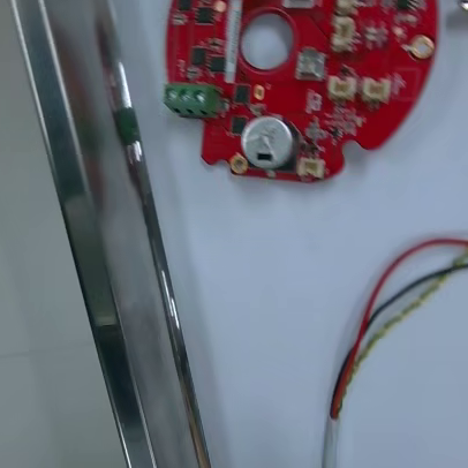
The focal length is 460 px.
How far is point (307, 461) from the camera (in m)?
0.190
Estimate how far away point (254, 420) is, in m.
0.188
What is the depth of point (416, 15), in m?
0.139
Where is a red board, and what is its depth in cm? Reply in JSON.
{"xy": [384, 38], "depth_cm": 14.2}
